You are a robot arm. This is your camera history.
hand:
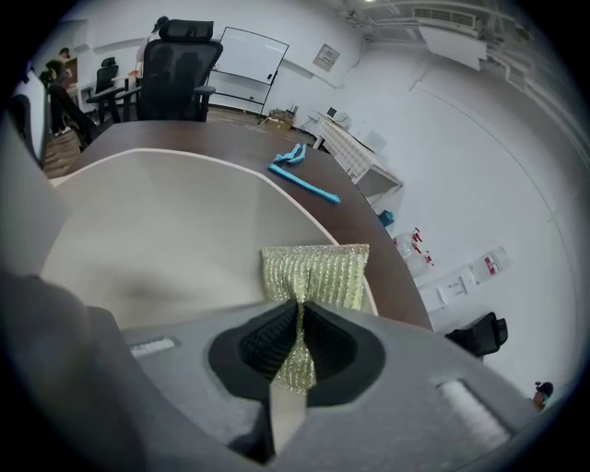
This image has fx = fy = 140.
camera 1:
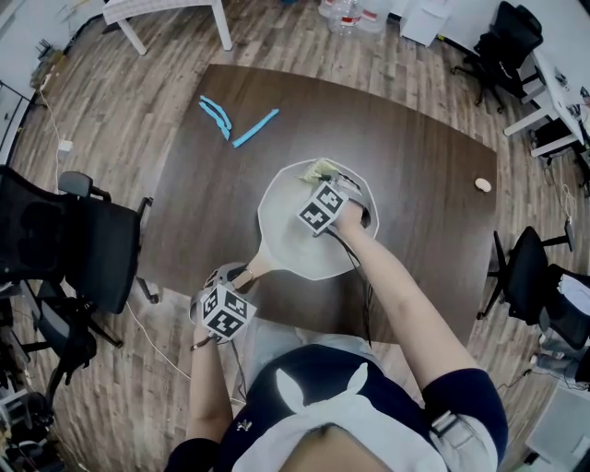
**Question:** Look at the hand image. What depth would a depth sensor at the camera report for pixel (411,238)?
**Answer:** 4.6ft

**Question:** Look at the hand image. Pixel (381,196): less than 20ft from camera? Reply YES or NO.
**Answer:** YES

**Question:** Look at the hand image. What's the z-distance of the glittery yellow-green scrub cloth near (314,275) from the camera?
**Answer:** 0.4ft

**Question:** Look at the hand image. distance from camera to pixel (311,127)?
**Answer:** 11.2ft

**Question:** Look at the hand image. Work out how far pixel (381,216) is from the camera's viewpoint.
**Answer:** 6.5ft

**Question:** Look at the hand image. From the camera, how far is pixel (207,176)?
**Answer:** 0.3ft

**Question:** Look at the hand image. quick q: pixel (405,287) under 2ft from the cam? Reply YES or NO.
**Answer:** YES

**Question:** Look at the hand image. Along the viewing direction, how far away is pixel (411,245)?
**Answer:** 4.4ft

